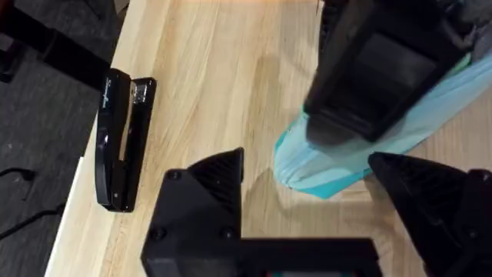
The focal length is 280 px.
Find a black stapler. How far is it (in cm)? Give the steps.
Position in the image: (127, 98)
Edge pixels: (107, 208), (130, 80)
Apparent size = sqrt((130 - 107)^2 + (208 - 80)^2) = 130 px
Physical size: about 16.5 cm
Depth = focal length * physical size / apparent size = 280 * 16.5 / 130 = 35.5 cm
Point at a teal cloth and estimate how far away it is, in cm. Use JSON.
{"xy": [318, 172], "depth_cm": 23.3}
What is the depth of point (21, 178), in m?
1.74
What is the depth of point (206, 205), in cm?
15.4
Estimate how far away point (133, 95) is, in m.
0.38
